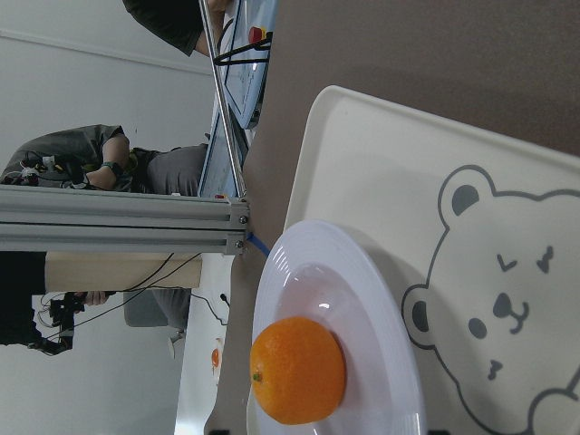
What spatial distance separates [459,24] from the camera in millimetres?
217

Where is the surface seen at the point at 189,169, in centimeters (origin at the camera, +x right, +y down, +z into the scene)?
(-30.8, -14.5, 128.5)

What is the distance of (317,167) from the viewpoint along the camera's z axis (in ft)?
1.153

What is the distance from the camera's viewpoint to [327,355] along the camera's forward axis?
28.6 centimetres

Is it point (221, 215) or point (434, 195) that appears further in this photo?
point (221, 215)

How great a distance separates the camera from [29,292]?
104.1 centimetres

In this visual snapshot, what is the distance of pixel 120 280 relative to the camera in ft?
3.675

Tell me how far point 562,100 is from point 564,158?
2.7 cm

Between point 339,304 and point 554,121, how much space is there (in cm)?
18.1

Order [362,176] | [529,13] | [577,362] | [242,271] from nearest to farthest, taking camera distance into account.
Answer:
[577,362] → [529,13] → [362,176] → [242,271]

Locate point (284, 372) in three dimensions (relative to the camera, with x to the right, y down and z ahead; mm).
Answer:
(-4, 103, 276)

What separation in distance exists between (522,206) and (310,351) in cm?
16.5

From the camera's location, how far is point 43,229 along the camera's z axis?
1.383 feet

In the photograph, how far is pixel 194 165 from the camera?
1283 millimetres

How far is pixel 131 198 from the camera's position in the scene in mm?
452

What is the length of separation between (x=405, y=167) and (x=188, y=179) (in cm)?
110.7

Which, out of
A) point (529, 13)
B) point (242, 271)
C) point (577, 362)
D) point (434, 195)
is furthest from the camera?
point (242, 271)

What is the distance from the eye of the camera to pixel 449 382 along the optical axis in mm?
212

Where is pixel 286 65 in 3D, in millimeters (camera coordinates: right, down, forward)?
(-3, -153, 424)

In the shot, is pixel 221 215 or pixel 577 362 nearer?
pixel 577 362

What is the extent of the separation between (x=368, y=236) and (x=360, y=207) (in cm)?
2.2

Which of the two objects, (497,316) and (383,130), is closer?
(497,316)

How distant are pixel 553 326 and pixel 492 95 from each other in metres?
0.106
